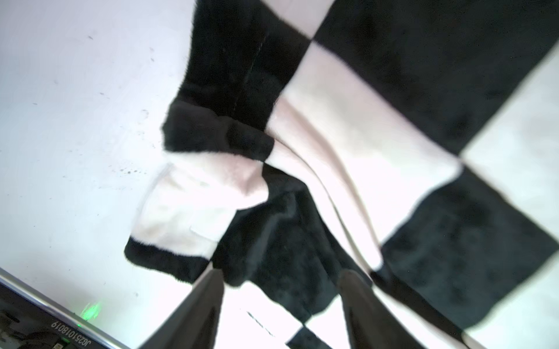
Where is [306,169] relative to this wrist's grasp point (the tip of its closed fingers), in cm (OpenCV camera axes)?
(2.3, -5.2, 7.0)

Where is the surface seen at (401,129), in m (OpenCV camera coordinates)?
(0.098, -0.032, 0.158)

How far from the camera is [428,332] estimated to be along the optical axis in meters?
0.21

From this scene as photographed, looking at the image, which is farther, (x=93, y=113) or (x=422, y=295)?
(x=422, y=295)

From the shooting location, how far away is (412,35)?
139 mm

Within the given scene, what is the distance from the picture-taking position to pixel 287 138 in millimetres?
161

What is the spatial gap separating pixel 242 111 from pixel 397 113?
0.404 ft

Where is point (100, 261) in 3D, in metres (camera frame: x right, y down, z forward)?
(-0.185, 0.087, 0.201)

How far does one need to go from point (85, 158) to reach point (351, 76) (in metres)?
0.23

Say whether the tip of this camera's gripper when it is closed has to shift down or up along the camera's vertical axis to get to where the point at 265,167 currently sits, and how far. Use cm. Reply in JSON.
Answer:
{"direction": "up", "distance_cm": 5.4}

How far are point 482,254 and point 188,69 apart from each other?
0.998ft

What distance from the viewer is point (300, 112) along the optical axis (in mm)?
156

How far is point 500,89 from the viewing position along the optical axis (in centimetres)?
14.8

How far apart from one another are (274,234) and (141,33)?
186mm

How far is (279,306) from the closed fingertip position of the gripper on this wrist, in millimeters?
147

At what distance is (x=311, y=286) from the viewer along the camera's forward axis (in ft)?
0.66

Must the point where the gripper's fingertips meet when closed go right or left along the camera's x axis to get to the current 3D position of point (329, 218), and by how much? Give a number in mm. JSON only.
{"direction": "right", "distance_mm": 46}

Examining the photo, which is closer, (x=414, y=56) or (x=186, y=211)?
(x=414, y=56)

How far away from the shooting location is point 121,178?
0.18 metres

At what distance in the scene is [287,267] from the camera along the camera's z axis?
0.645ft

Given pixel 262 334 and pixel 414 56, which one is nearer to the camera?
pixel 414 56

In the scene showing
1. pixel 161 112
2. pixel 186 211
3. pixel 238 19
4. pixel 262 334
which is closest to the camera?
pixel 238 19

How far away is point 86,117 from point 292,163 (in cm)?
17.5

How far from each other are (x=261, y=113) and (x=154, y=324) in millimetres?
254

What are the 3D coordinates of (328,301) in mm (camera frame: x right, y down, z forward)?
(52, 129, 208)

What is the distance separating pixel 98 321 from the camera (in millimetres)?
224

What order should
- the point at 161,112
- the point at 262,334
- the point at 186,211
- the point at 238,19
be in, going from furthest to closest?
the point at 262,334
the point at 186,211
the point at 161,112
the point at 238,19
